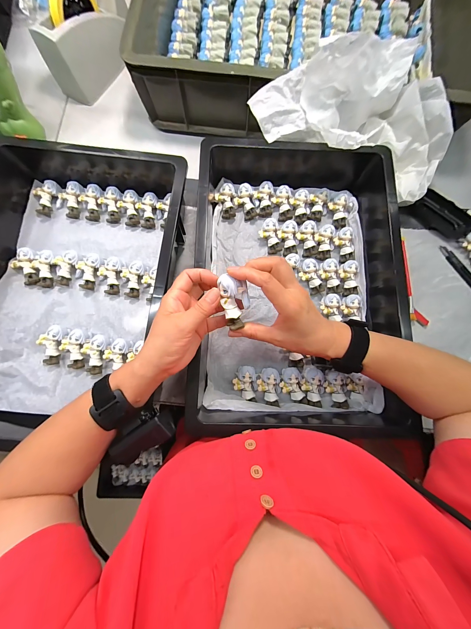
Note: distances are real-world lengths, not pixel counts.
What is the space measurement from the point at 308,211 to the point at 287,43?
1.207 ft

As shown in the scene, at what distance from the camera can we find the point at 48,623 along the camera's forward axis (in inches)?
5.76

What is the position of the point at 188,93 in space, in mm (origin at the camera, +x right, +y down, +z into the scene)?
(-85, -401, 414)

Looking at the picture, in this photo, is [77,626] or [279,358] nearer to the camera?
[77,626]

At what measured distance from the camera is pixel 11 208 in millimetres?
419

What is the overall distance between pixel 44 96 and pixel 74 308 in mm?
482

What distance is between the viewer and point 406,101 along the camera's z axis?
0.353 m

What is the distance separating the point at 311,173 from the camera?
44.2cm

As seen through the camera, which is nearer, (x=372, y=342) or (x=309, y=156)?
(x=372, y=342)

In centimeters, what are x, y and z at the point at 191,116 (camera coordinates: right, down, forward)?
(-8.7, -38.9, 44.8)

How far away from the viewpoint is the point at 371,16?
480mm

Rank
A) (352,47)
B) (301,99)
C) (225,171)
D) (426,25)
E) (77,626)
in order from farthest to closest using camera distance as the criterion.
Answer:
(426,25) > (225,171) > (301,99) > (352,47) > (77,626)

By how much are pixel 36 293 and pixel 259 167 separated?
0.467 m

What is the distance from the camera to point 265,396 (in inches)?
14.74

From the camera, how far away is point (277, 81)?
0.350 m

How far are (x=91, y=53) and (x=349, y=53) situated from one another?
1.519ft

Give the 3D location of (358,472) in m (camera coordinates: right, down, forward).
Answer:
(0.108, 0.140, 0.202)

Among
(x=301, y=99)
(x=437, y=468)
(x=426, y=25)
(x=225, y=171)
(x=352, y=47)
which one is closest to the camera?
(x=437, y=468)

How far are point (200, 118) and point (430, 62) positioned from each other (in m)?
0.490

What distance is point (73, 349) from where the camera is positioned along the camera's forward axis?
1.210 feet

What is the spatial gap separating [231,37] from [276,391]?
0.716m

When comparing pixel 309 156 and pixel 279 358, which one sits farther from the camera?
pixel 309 156

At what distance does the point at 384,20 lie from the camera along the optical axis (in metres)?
0.483
